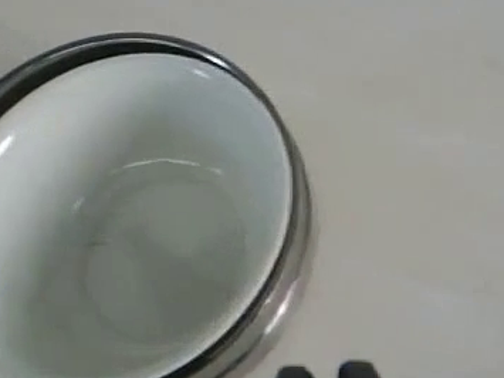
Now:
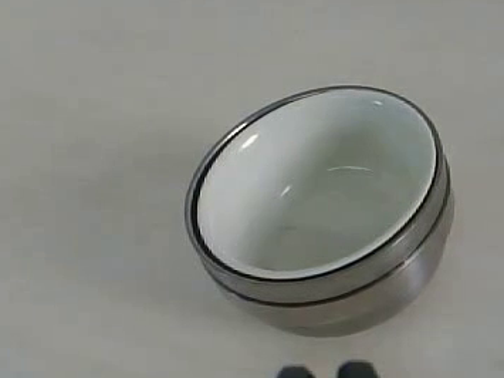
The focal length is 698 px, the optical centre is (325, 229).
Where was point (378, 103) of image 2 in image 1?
[200, 73]
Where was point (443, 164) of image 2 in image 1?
[301, 195]
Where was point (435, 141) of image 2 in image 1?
[288, 164]
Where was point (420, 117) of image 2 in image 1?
[268, 111]
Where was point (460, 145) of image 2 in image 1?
[330, 80]
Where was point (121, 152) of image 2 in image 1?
out of view
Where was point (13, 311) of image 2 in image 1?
out of view
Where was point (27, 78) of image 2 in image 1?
out of view
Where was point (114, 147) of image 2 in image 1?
out of view
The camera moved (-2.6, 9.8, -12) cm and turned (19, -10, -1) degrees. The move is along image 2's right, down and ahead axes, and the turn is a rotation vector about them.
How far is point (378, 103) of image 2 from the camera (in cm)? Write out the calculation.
Match in image 1: (200, 73)
Lens distortion: small
With the camera's turn undone = (200, 73) rotated by (-19, 10, 1) degrees = (326, 307)
Parallax in y = 307 - 103 = 204 px
Pixels from centre = 307 - 229 = 78 px
Depth = (focal length · move down - pixels from centre · move ahead) / parallax = (698 · 9.8 - 78 · (-12)) / 204 = (6840.4 - (-936)) / 204 = 7776.4 / 204 = 38.1 cm
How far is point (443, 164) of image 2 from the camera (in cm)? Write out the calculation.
Match in image 1: (301, 195)
Lens distortion: small
With the camera's turn undone = (301, 195) rotated by (-19, 10, 1) degrees = (425, 434)
Parallax in y = 434 - 164 = 270 px
Pixels from centre = 434 - 229 = 205 px
Depth = (focal length · move down - pixels from centre · move ahead) / parallax = (698 · 9.8 - 205 · (-12)) / 270 = (6840.4 - (-2460)) / 270 = 9300.4 / 270 = 34.4 cm
